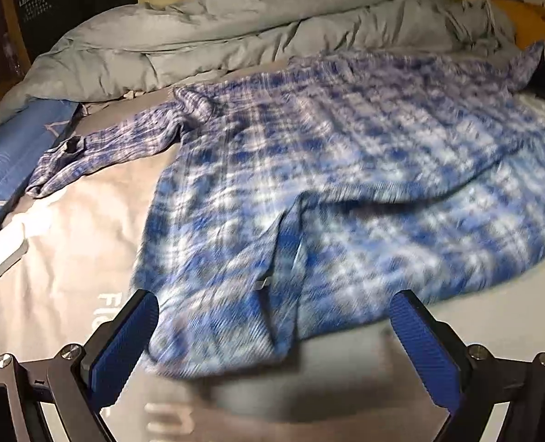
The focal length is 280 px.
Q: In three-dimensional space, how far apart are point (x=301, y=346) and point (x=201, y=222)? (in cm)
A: Approximately 13.3 cm.
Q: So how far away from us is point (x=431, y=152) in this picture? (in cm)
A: Approximately 26.0 cm.
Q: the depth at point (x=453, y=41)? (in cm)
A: Approximately 59.8 cm.
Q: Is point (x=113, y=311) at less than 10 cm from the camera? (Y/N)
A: N.
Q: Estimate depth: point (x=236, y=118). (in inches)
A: Approximately 15.9 in.
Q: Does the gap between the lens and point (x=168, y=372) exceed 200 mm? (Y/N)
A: N.
